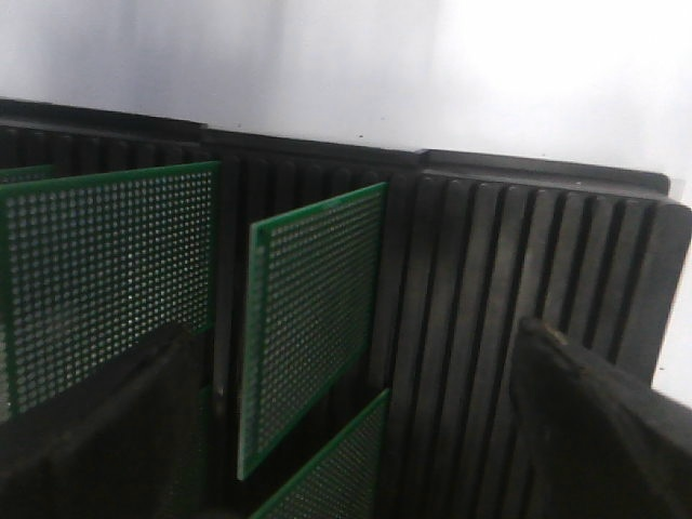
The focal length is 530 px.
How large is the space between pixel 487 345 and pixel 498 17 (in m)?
0.119

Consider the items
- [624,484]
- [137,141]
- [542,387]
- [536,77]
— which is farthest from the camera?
[536,77]

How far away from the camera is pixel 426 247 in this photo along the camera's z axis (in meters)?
0.176

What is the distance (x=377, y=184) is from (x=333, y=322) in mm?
46

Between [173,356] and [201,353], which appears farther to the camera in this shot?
[201,353]

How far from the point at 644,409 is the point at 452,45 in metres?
0.156

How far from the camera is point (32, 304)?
0.411 feet

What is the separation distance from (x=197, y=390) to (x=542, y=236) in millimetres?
118

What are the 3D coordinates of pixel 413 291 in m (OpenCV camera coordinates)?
(0.023, 0.019, 0.180)

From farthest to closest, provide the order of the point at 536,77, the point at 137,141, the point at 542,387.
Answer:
the point at 536,77, the point at 137,141, the point at 542,387

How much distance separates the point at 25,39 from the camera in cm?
21.0

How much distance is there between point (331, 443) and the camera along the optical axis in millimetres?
158

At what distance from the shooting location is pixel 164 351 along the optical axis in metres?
0.094

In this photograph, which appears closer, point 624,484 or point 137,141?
point 624,484

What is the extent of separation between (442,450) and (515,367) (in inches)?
3.80

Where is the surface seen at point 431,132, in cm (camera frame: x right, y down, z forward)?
(3.3, -4.0, 20.4)

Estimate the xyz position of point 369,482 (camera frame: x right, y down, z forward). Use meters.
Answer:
(0.008, 0.089, 0.191)

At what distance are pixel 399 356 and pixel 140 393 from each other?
0.382 feet

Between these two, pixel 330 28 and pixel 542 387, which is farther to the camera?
pixel 330 28

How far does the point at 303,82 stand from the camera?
0.672 ft

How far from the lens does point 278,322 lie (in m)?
0.122

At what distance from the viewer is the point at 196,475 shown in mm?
191

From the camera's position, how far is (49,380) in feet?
0.432
